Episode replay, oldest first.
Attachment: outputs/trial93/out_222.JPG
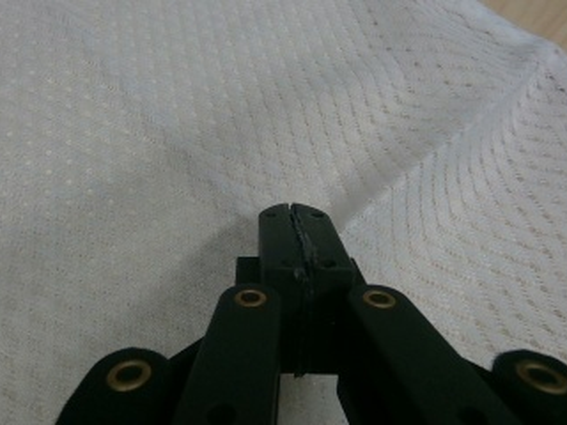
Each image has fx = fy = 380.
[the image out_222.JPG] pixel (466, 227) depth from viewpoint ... 12.7 cm
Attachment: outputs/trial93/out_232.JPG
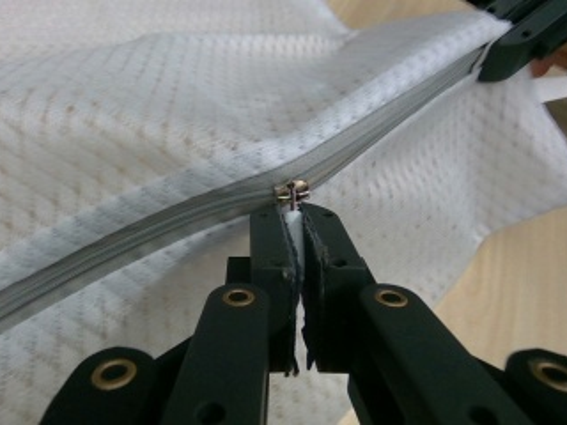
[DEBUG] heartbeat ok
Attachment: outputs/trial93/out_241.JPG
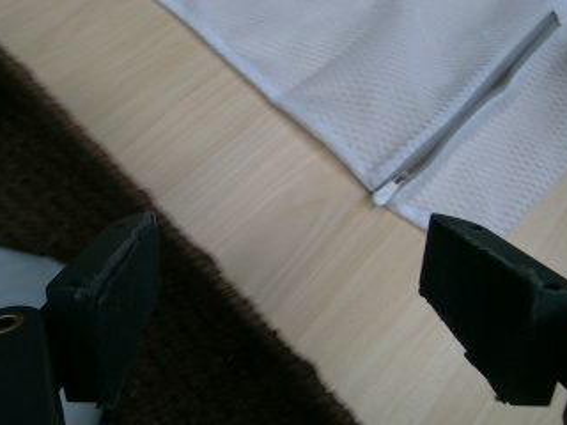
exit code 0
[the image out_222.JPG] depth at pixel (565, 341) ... 11.4 cm
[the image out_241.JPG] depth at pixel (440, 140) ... 29.7 cm
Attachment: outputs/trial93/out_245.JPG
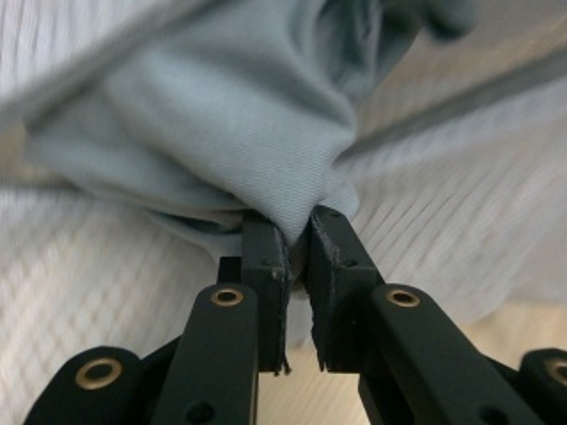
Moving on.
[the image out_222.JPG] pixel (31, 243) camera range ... 10.6 cm
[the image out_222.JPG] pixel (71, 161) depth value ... 11.8 cm
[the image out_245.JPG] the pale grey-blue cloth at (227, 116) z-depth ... 9.5 cm
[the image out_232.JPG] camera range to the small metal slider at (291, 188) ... 10.6 cm
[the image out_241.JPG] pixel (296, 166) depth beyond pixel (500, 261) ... 20.3 cm
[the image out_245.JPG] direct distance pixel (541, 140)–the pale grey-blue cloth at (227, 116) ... 13.4 cm
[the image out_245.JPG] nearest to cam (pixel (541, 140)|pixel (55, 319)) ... pixel (55, 319)
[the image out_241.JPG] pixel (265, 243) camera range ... 25.7 cm
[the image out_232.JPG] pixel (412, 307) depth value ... 6.7 cm
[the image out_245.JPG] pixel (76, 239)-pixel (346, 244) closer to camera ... pixel (346, 244)
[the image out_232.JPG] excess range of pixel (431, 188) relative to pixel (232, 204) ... 7.6 cm
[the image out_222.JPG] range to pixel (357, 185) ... 12.9 cm
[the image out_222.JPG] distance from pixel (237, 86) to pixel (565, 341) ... 13.1 cm
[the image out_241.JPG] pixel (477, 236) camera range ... 8.8 cm
